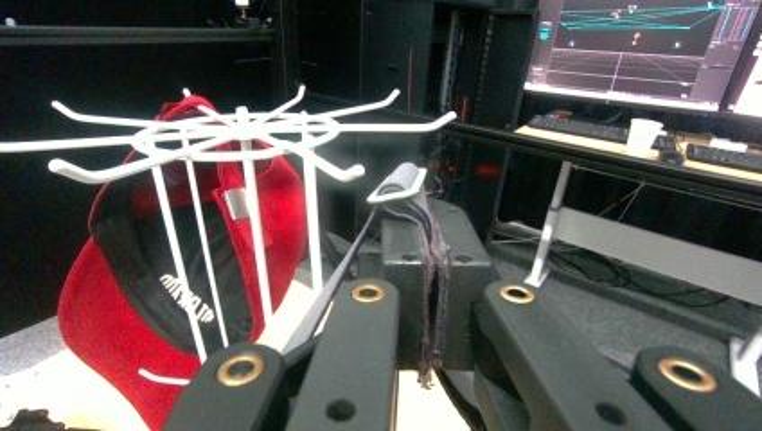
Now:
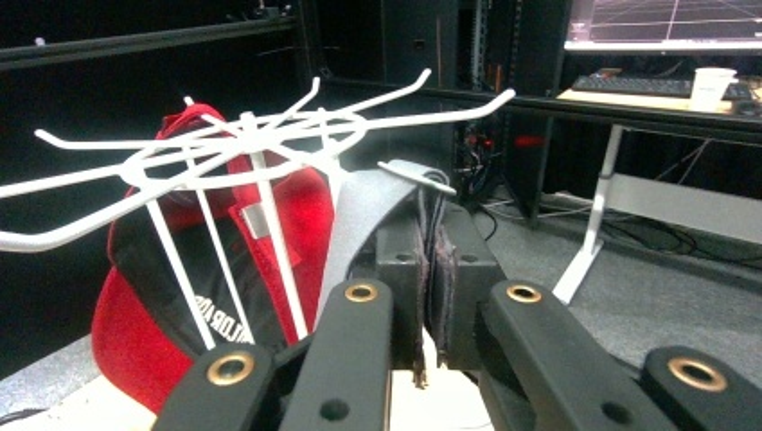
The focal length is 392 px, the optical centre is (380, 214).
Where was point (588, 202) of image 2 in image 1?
[538, 232]
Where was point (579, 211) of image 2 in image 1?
[529, 239]
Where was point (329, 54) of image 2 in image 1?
[306, 69]
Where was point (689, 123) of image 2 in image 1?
[627, 165]
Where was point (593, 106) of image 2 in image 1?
[544, 142]
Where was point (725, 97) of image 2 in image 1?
[653, 146]
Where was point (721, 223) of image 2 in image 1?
[650, 259]
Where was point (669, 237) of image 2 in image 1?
[607, 270]
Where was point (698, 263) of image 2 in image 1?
[631, 295]
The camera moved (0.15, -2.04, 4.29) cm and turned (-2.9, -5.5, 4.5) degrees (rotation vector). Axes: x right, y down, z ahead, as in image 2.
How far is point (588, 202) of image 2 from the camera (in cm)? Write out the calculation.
Same point in image 1: (538, 232)
Lens distortion: small
Without the rotation = (538, 232) rotated by (2.9, 5.5, -4.5) degrees = (584, 198)
Shift in x = 584 - 588 = -4 px, too small to triangulate
Depth ≈ 201.2 cm
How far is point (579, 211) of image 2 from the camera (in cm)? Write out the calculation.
Same point in image 1: (529, 239)
Lens distortion: small
Without the rotation = (529, 239) rotated by (2.9, 5.5, -4.5) degrees = (574, 206)
Shift in x = 574 - 579 = -5 px, too small to triangulate
Depth ≈ 192.5 cm
